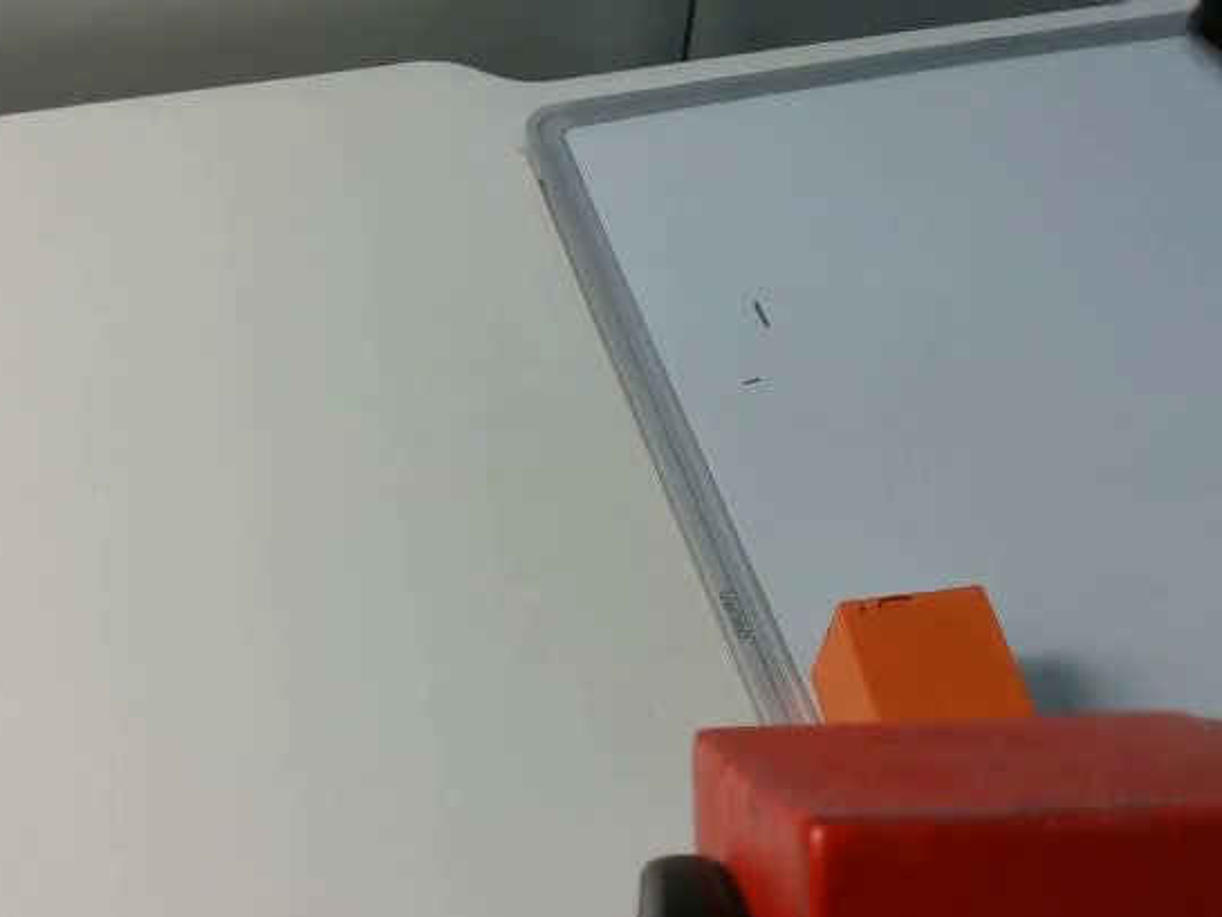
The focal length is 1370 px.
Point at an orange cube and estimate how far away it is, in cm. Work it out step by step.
Pixel: (920, 655)
Edges: (815, 662), (1012, 650)
Size in pixels = √((1012 − 815)² + (662 − 650)²) = 197 px
Physical size ≈ 6.5 cm
Distance = focal length × physical size / size in pixels = 1370 × 6.5 / 197 = 45.2 cm
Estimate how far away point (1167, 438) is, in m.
0.554
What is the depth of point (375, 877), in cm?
44.7
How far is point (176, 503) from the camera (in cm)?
53.0
